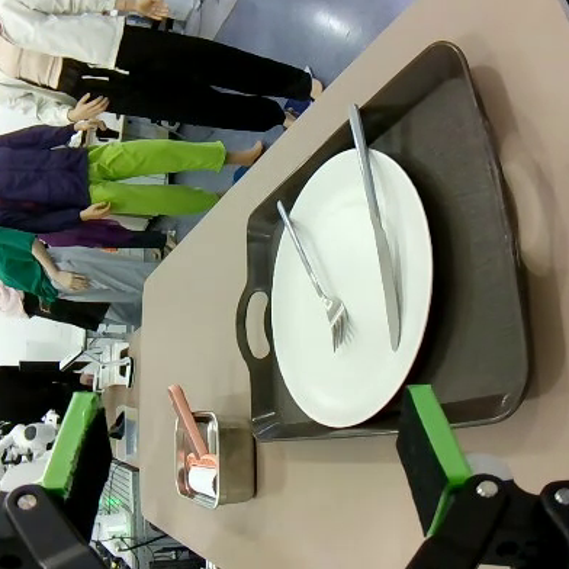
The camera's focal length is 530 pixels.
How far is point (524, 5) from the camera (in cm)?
33.2
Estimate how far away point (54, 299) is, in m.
2.61
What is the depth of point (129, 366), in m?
2.18
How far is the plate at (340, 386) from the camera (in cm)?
48.7
